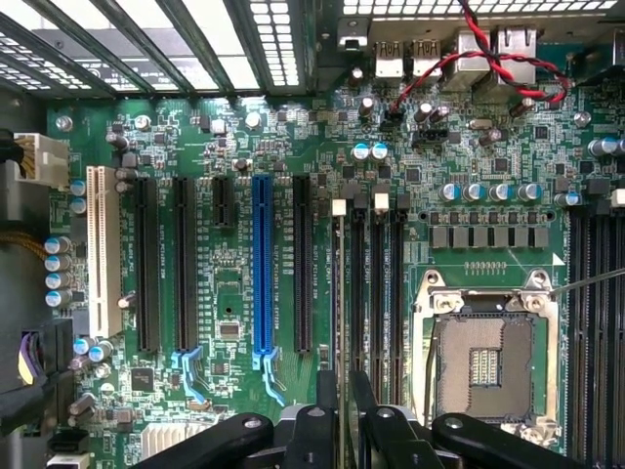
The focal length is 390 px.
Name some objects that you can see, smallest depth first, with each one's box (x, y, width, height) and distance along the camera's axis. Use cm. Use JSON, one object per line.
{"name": "silver cylindrical capacitor", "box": [509, 97, 26, 21], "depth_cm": 18.5}
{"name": "silver cylindrical capacitor", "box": [414, 103, 20, 20], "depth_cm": 18.8}
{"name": "silver cylindrical capacitor", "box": [479, 129, 23, 18], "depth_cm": 18.9}
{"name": "silver cylindrical capacitor", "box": [358, 97, 16, 20], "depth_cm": 18.9}
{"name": "white PCI slot", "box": [86, 166, 36, 171], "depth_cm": 19.0}
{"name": "silver cylindrical capacitor", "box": [588, 137, 30, 19], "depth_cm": 19.1}
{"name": "silver cylindrical capacitor", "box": [518, 183, 24, 18], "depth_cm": 19.2}
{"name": "silver cylindrical capacitor", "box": [488, 184, 22, 17], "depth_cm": 19.2}
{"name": "silver cylindrical capacitor", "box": [105, 132, 24, 18], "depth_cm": 19.5}
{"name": "blue PCIe slot", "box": [252, 175, 21, 192], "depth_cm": 19.5}
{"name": "black RAM slot", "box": [212, 176, 23, 53], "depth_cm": 19.7}
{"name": "black PCIe slot", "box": [293, 176, 19, 177], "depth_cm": 19.7}
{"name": "silver cylindrical capacitor", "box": [45, 272, 27, 18], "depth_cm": 19.7}
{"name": "silver cylindrical capacitor", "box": [44, 254, 27, 18], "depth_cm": 19.8}
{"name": "black PCIe slot", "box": [134, 178, 26, 174], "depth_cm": 19.8}
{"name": "silver cylindrical capacitor", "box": [88, 340, 25, 22], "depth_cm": 19.9}
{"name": "black PCIe slot", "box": [173, 178, 25, 173], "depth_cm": 19.9}
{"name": "black PCIe slot", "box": [350, 209, 16, 161], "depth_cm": 20.1}
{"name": "silver cylindrical capacitor", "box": [68, 393, 28, 23], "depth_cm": 20.2}

